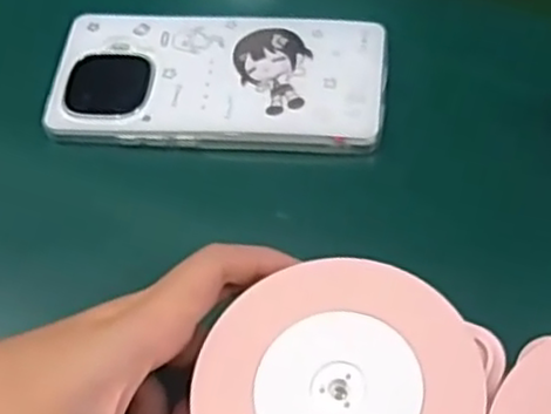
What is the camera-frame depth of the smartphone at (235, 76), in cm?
39.0
